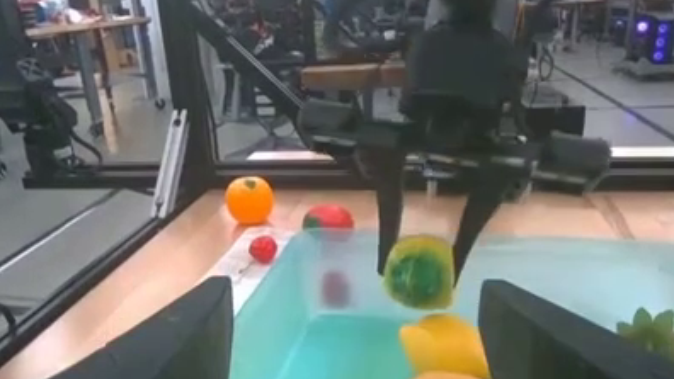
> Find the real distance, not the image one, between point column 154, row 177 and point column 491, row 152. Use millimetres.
around 544 millimetres
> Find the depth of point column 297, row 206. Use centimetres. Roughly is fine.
around 65 centimetres
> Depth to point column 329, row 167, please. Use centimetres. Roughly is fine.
around 73 centimetres
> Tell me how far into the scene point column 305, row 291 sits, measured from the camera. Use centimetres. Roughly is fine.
around 40 centimetres
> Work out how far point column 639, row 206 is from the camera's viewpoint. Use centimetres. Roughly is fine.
around 60 centimetres
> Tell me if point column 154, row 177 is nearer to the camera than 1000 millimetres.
yes
